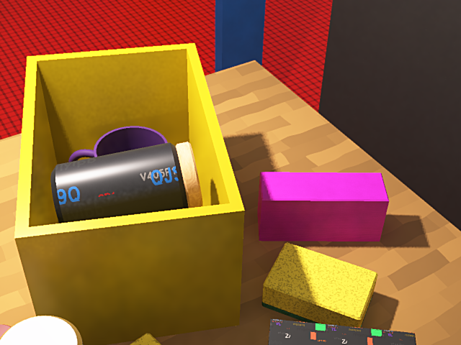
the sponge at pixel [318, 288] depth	0.703 meters
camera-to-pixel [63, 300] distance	0.632 meters
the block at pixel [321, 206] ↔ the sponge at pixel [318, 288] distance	0.105 meters
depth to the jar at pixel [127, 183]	0.643 meters
